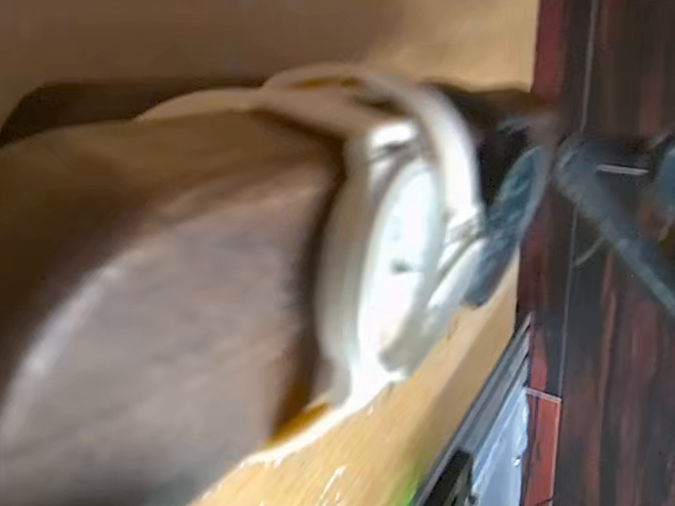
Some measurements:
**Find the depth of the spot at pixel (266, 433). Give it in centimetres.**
11.1 cm

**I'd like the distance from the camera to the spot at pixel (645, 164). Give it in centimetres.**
23.1 cm

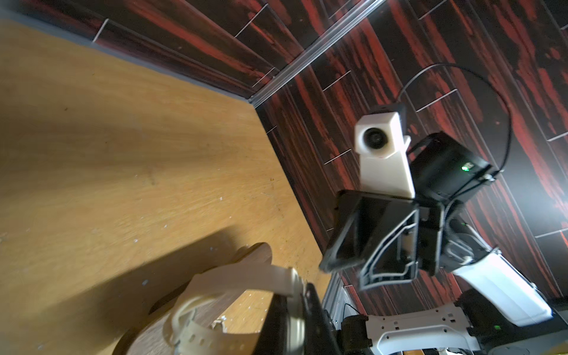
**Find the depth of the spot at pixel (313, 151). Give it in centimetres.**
77.2 cm

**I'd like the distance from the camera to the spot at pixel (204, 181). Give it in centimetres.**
44.5 cm

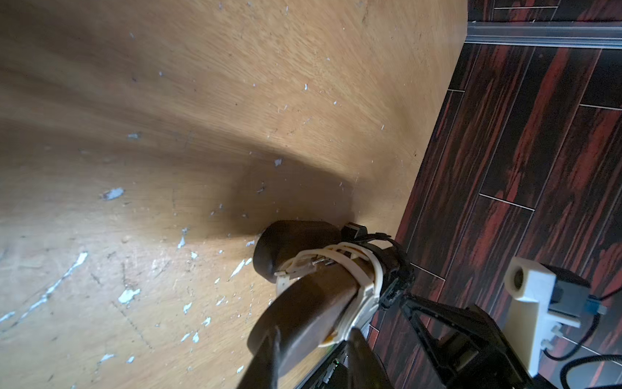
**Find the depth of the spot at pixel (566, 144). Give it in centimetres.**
54.4 cm

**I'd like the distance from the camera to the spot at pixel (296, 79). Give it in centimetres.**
17.9 cm

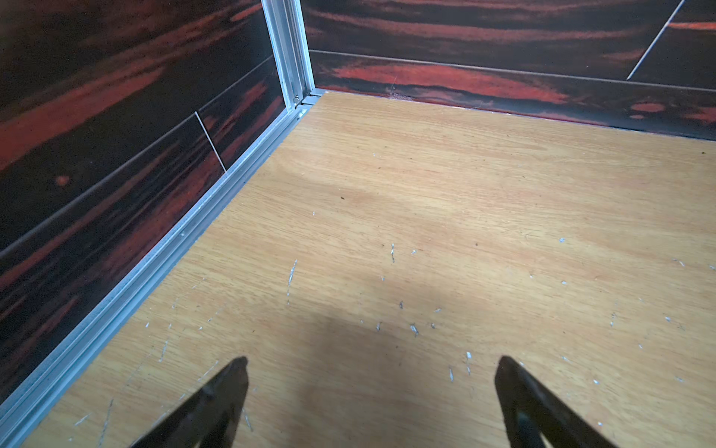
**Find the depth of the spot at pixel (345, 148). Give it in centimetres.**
31.2 cm

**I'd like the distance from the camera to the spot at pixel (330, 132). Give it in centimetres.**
33.4 cm

